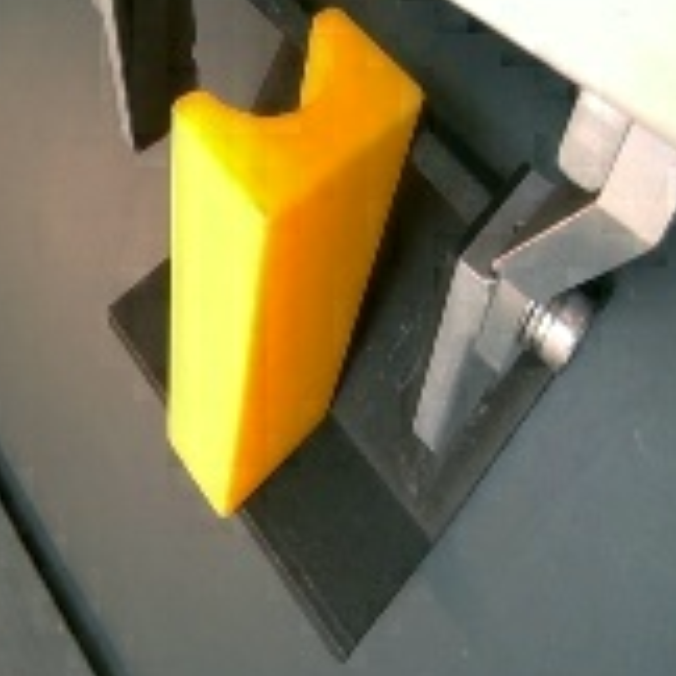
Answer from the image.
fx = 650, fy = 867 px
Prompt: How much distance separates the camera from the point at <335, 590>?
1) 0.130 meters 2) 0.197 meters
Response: 2

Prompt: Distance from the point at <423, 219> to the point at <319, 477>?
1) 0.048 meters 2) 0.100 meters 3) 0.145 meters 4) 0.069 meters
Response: 4

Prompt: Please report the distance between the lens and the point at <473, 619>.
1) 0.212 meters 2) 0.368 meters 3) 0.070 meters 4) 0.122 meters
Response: 1

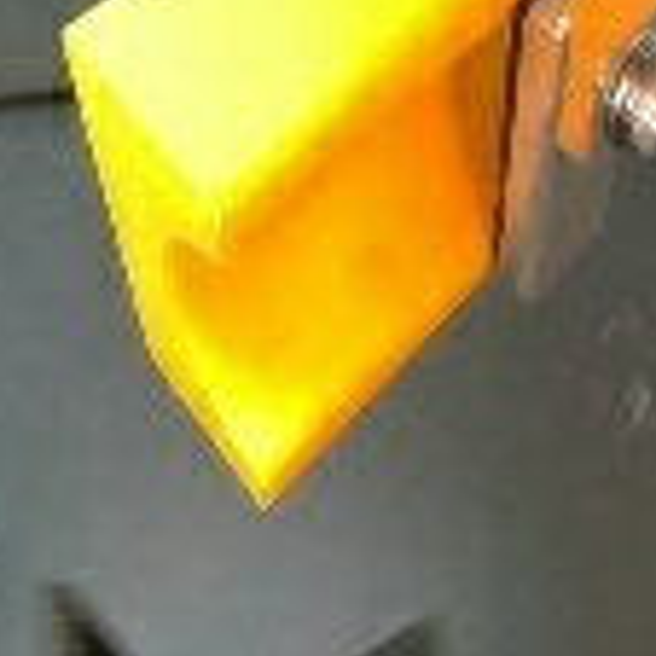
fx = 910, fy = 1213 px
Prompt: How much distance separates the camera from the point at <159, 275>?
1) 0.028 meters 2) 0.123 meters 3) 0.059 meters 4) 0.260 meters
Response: 2

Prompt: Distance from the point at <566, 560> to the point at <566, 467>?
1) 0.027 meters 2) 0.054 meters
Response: 1

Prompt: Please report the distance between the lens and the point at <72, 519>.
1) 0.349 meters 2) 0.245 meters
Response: 1

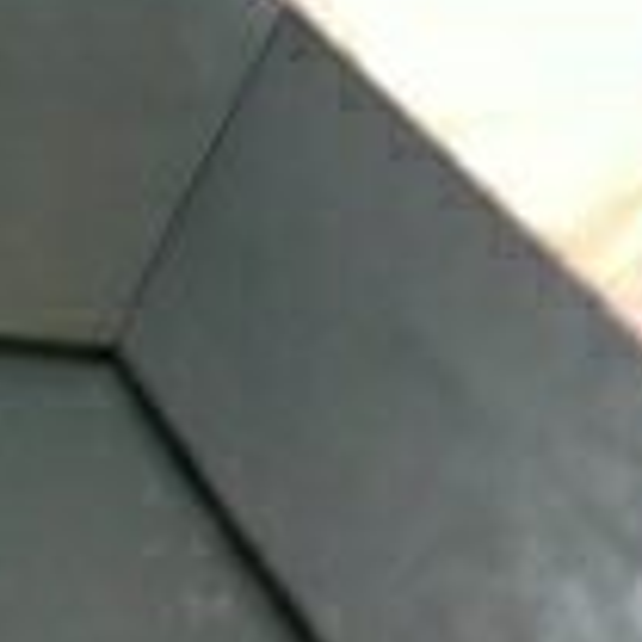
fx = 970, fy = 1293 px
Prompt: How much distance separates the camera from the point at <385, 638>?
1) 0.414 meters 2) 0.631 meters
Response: 1

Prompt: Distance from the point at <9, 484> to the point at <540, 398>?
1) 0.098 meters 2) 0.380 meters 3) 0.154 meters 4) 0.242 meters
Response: 4

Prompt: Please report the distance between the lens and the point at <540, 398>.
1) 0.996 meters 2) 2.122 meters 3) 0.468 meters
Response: 3

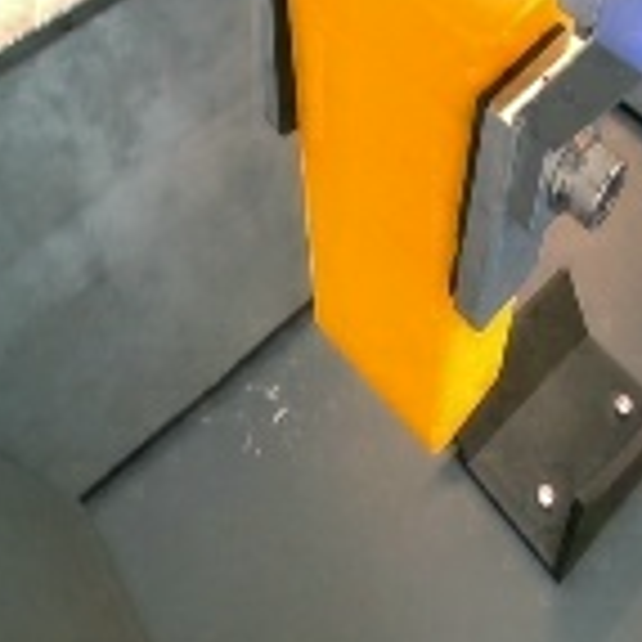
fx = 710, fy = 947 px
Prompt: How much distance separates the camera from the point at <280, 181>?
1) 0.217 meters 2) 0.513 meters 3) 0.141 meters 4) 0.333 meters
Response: 2

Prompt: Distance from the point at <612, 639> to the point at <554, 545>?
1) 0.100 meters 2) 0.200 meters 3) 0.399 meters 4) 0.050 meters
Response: 4

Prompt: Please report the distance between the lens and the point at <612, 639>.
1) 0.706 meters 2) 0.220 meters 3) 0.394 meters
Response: 3

